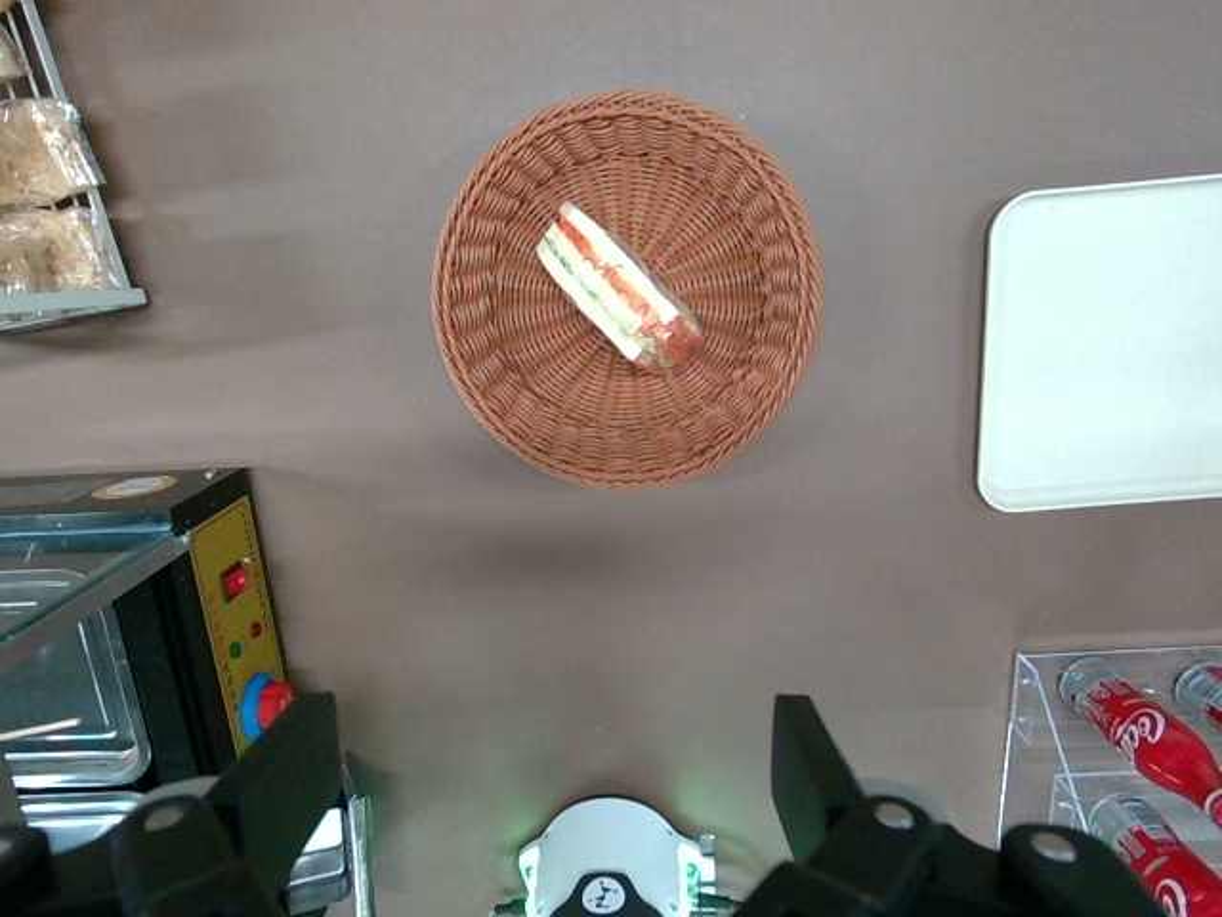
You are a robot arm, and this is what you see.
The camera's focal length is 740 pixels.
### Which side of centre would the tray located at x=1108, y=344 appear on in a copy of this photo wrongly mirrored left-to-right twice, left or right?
right

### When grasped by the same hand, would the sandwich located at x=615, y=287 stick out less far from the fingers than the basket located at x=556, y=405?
yes

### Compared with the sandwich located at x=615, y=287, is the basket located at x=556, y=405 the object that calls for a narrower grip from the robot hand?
no

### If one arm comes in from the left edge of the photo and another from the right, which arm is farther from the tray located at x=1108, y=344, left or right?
left

